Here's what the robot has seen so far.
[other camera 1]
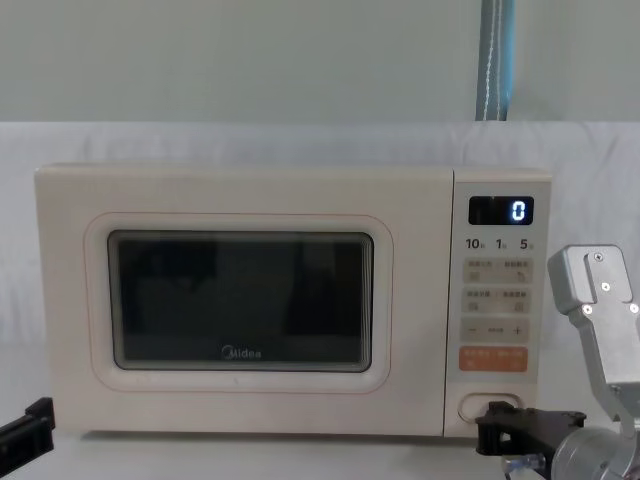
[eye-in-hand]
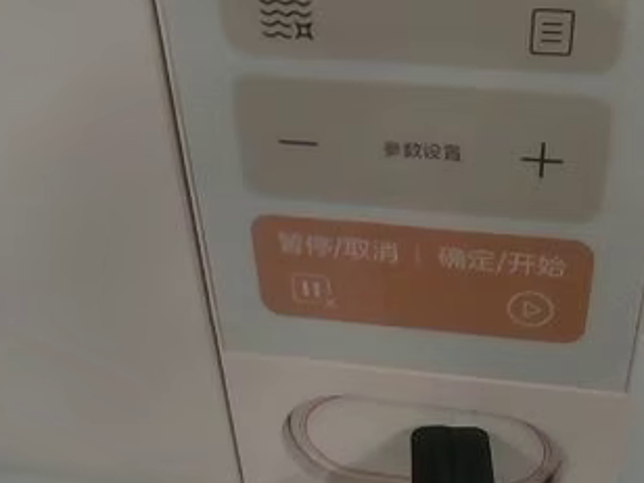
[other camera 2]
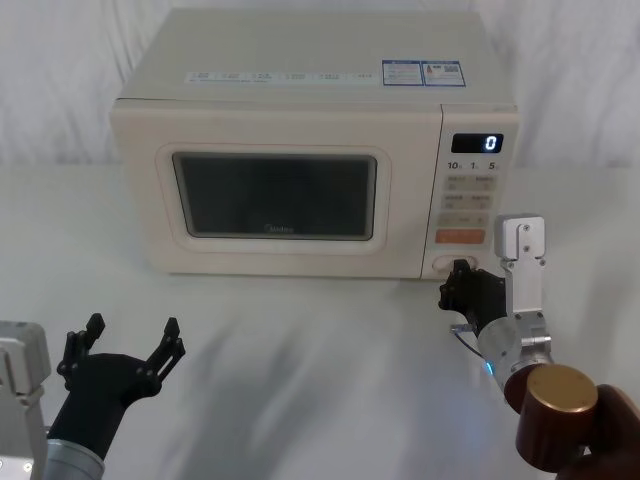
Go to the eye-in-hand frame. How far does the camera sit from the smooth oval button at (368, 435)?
I'd estimate 17.2 centimetres.
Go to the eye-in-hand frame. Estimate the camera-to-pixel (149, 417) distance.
About 18.7 centimetres.
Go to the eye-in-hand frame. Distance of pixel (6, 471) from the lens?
Around 22.7 centimetres.
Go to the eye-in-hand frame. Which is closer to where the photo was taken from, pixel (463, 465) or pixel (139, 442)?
Pixel (463, 465) sits closer.
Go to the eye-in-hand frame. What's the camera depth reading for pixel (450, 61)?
Depth: 11.6 centimetres.
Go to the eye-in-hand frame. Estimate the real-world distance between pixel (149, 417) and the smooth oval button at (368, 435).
It comes to 4.9 centimetres.
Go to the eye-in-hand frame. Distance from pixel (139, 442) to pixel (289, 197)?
Close to 8.3 centimetres.
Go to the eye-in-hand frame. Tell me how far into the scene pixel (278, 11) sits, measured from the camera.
Roughly 11.9 centimetres from the viewpoint.
